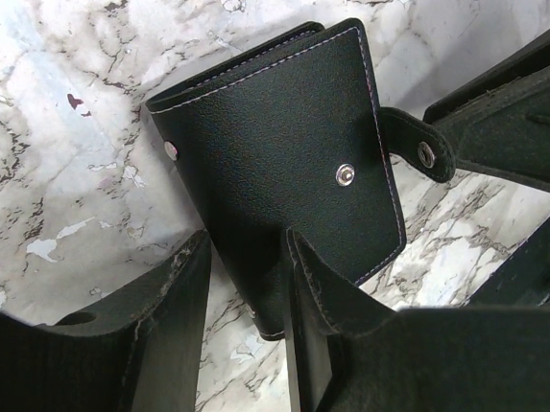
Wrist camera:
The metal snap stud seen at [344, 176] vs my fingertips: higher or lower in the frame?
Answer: higher
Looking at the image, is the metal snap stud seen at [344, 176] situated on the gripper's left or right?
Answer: right
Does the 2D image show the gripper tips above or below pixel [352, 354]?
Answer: above
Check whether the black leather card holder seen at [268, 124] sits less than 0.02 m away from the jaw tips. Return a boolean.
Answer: false
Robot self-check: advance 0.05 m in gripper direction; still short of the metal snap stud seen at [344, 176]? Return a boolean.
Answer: false
